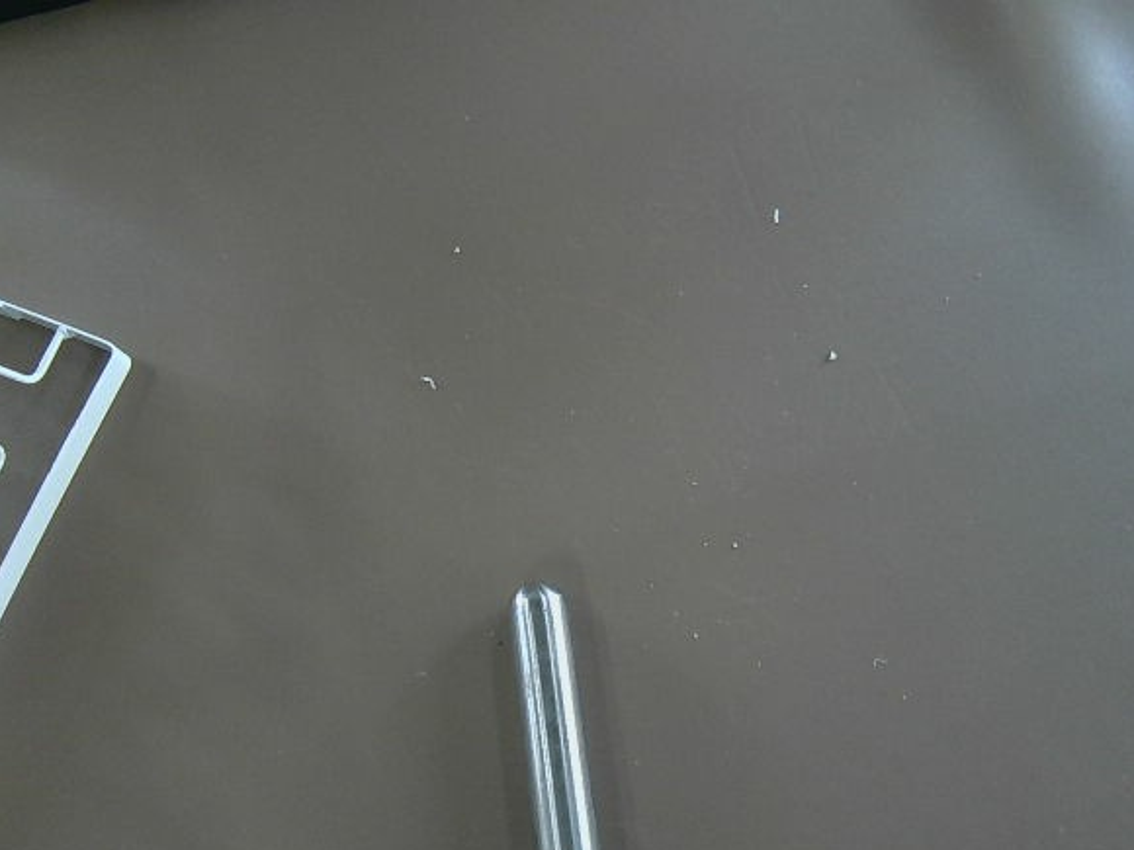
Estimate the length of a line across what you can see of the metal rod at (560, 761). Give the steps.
Real size ≈ 2.1 cm
Edges: (531, 765), (585, 759)
Size in pixels = sqrt((585 - 531)^2 + (765 - 759)^2) = 54 px
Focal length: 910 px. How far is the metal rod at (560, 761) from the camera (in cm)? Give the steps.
Distance from the camera = focal length * real size / size in pixels = 910 * 2.1 / 54 = 35.4 cm
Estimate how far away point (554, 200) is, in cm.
41.7
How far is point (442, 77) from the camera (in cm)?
43.0
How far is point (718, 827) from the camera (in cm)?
35.6
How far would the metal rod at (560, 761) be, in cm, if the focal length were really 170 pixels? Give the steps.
Distance from the camera = focal length * real size / size in pixels = 170 * 2.1 / 54 = 6.6 cm
